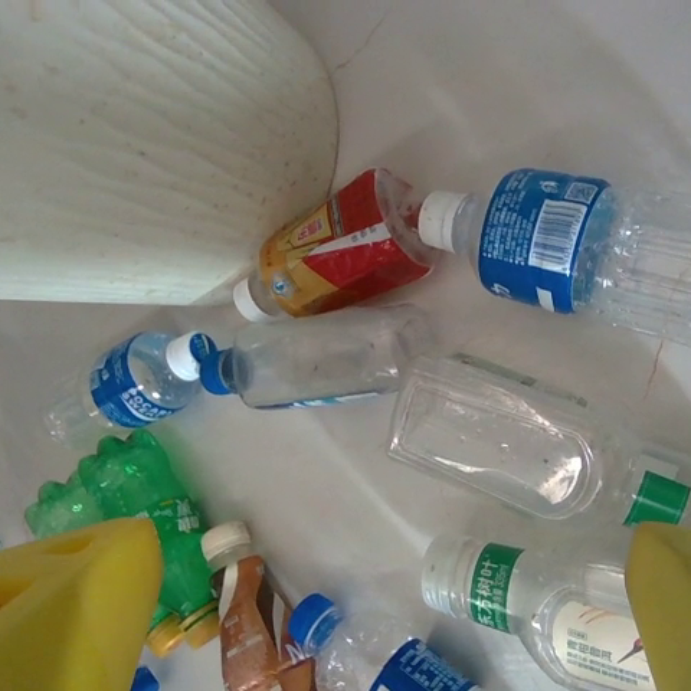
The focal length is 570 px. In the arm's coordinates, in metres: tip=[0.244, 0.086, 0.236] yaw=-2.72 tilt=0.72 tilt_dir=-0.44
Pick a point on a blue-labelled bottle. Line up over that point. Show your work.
Blue-labelled bottle: pixel (605, 259)
Going straight down, the gripper lands at: (586, 446)
Offset right in the picture ≈ 0.008 m
Offset up in the picture ≈ 0.079 m
Picture right, in the arm's axes = (cos(yaw), sin(yaw)) = (cos(-2.72), sin(-2.72)) = (-0.912, -0.409)
Picture up, in the arm's axes = (-sin(yaw), cos(yaw)) = (0.409, -0.912)
Move = offset right * picture right + offset up * picture up = 0.008 * (-0.912, -0.409) + 0.079 * (0.409, -0.912) = (0.025, -0.075) m
New position = tip + move = (0.244, 0.086) + (0.025, -0.075) = (0.269, 0.011) m
Length of the move = sqrt(0.025^2 + (-0.075)^2) = 0.079 m
Already lined up (within 0.02 m)? 0.079 >= 0.02, so no
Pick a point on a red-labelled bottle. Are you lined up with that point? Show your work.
Red-labelled bottle: pixel (339, 259)
Going straight down, the gripper lands at: (586, 446)
Offset right in the picture ≈ -0.128 m
Offset up in the picture ≈ 0.091 m
Picture right, in the arm's axes = (cos(yaw), sin(yaw)) = (cos(-2.72), sin(-2.72)) = (-0.912, -0.409)
Picture up, in the arm's axes = (-sin(yaw), cos(yaw)) = (0.409, -0.912)
Move = offset right * picture right + offset up * picture up = -0.128 * (-0.912, -0.409) + 0.091 * (0.409, -0.912) = (0.154, -0.031) m
New position = tip + move = (0.244, 0.086) + (0.154, -0.031) = (0.398, 0.055) m
Length of the move = sqrt(0.154^2 + (-0.031)^2) = 0.157 m
Lined up (within 0.02 m)? 0.157 >= 0.02, so no
